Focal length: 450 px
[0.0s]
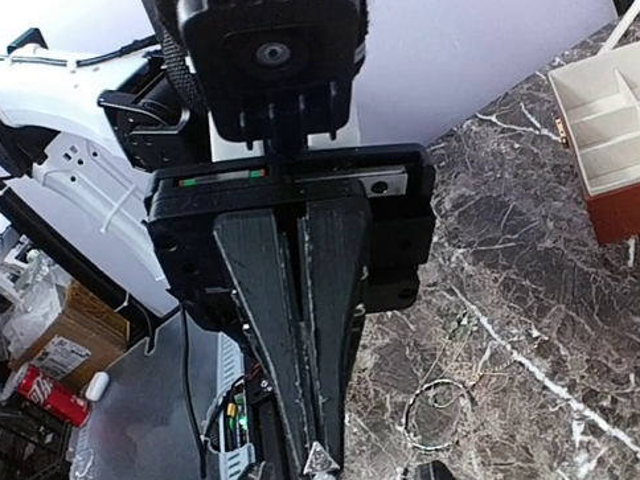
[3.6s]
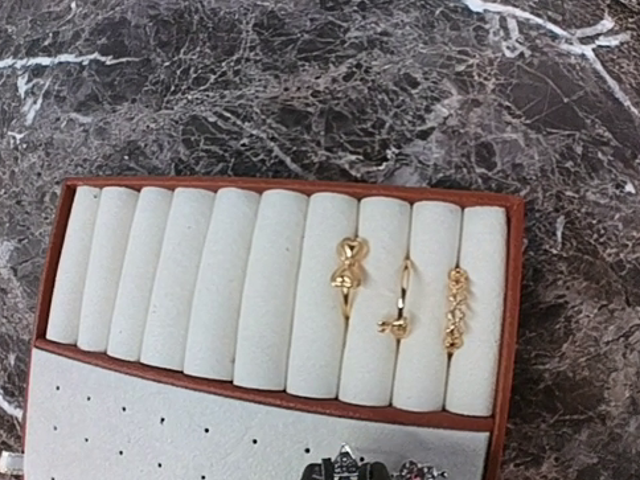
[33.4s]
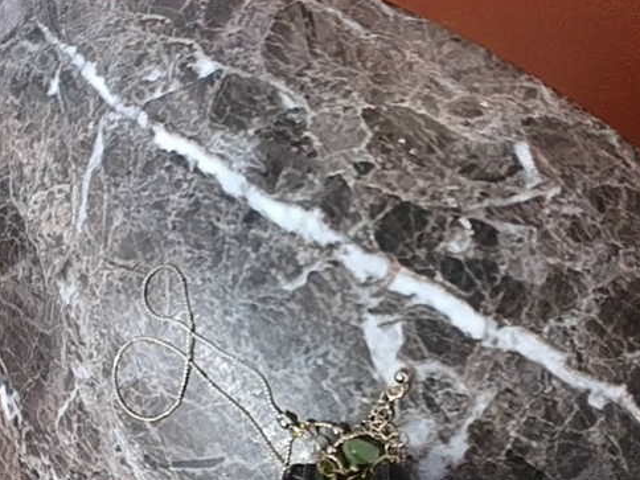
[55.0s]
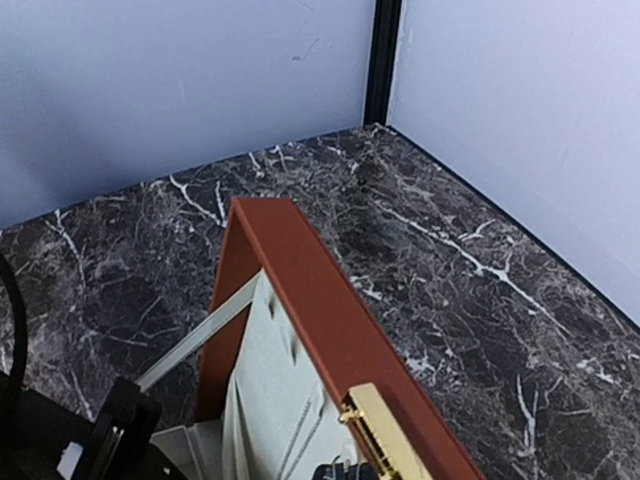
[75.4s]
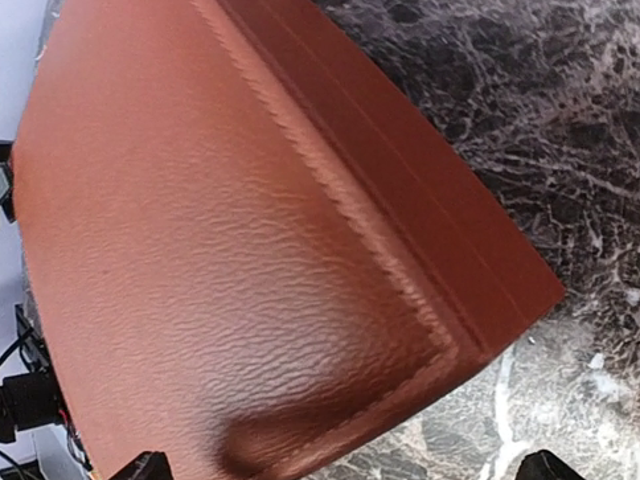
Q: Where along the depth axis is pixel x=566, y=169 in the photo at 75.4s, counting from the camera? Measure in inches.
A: approximately 5.1 in
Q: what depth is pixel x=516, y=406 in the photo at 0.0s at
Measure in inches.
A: approximately 12.1 in
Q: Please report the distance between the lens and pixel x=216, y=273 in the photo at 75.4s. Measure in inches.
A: approximately 3.8 in
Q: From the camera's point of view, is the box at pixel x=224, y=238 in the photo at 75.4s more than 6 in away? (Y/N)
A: N
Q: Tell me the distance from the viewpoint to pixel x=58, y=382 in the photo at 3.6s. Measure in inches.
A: approximately 5.1 in
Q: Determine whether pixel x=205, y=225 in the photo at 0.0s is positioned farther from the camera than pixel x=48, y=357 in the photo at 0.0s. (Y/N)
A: N
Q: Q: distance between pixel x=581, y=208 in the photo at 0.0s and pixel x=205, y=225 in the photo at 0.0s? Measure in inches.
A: approximately 15.1 in
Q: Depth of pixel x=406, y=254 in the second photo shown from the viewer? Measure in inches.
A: approximately 4.6 in
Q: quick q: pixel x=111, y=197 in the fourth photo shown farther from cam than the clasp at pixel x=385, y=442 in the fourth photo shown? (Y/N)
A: Y
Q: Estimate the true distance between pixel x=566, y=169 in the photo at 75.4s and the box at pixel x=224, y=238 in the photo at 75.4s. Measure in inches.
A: approximately 4.2 in
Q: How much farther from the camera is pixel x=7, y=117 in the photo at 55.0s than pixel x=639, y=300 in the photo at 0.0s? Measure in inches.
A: 6.9 in
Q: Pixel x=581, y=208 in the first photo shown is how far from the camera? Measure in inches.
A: approximately 15.4 in
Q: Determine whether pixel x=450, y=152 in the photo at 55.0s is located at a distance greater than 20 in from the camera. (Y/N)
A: Y
